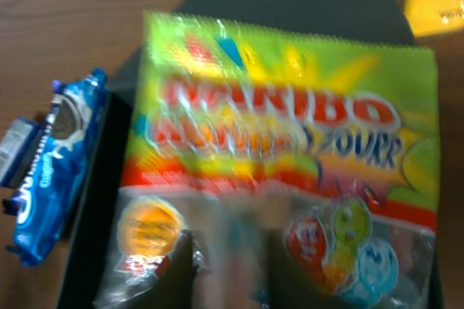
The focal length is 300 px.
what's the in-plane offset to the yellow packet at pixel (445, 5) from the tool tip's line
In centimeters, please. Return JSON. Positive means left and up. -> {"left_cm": -15.9, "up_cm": 7.5}
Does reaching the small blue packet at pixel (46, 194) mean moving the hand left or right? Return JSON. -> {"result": "left"}
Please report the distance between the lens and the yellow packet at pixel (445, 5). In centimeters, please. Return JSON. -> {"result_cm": 21.3}
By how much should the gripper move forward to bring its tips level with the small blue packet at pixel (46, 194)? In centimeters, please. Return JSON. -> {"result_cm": 14.8}
